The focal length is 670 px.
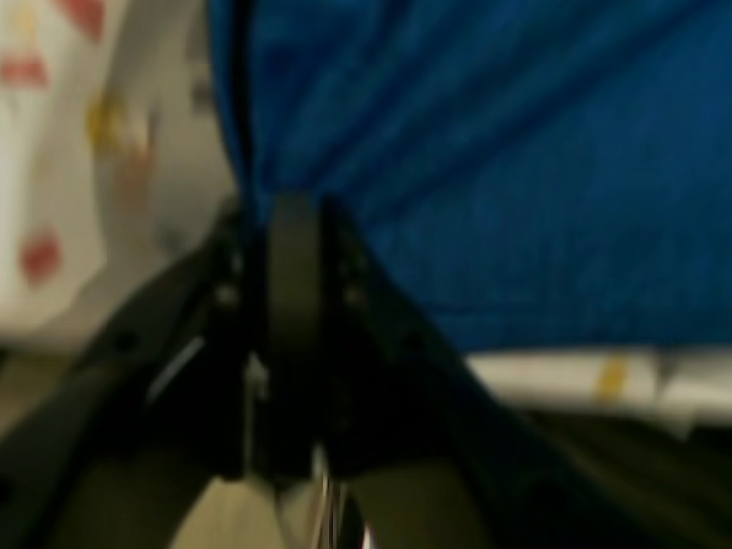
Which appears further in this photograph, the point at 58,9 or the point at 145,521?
the point at 58,9

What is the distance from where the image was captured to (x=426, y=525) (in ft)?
0.249

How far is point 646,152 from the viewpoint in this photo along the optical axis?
162 mm

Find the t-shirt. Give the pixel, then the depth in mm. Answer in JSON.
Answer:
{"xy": [585, 75], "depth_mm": 158}

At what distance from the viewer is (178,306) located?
0.294 ft

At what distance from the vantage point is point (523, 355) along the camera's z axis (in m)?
0.154

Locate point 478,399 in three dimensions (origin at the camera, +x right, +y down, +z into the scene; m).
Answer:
(0.012, 0.014, 0.078)

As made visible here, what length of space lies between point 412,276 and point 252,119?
0.048 meters

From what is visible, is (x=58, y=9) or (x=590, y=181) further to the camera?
(x=590, y=181)

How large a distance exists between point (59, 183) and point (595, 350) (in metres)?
0.123

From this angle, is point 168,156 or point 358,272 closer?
point 358,272

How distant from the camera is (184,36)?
14.2cm

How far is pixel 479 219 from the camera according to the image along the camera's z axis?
0.152m

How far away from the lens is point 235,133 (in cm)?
13.8

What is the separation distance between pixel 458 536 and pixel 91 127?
113 millimetres

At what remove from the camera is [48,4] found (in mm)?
133

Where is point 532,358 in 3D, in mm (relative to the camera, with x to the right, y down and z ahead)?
(36, 18, 154)

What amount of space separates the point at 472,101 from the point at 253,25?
5.0cm
